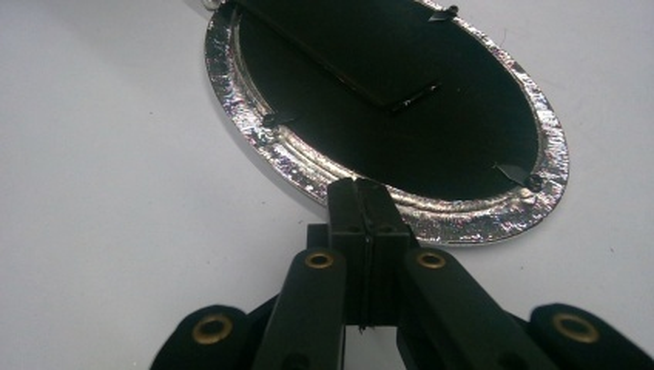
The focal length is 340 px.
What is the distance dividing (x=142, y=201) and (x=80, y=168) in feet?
0.09

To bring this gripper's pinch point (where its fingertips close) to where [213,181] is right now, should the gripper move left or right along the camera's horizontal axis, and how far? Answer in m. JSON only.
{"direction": "left", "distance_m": 0.050}

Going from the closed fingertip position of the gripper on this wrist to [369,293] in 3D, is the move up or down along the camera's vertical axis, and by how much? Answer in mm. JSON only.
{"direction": "down", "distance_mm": 18}

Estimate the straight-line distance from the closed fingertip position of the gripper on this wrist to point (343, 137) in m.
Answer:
0.02

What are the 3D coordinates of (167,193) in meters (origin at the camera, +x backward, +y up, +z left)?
(-0.118, -0.003, 0.056)

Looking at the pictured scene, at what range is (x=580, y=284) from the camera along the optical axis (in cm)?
10.9

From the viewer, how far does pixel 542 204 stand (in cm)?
12.2

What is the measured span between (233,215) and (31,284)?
6.1cm

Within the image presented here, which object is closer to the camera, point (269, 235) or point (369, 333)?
point (369, 333)

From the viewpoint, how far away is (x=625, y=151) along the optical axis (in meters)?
0.14

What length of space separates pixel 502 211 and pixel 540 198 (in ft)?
0.06

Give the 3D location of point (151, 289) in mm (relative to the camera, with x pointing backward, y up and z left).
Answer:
(-100, -31, 53)

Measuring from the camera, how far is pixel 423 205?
99 mm

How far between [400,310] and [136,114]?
0.13 metres

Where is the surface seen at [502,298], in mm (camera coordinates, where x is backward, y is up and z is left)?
(-105, -36, -55)

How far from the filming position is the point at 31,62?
0.15 metres

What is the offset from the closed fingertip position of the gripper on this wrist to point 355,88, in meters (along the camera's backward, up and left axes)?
(-0.020, 0.044, -0.003)

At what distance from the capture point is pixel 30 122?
0.428 ft

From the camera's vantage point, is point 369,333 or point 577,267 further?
point 577,267

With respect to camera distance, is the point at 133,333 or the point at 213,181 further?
the point at 213,181

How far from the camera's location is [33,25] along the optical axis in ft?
0.53

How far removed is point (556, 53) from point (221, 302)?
7.71 inches

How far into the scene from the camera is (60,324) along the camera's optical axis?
94mm

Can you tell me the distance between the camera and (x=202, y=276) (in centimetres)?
10.3

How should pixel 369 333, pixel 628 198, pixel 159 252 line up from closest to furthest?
pixel 369 333
pixel 159 252
pixel 628 198

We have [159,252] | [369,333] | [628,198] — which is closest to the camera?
[369,333]
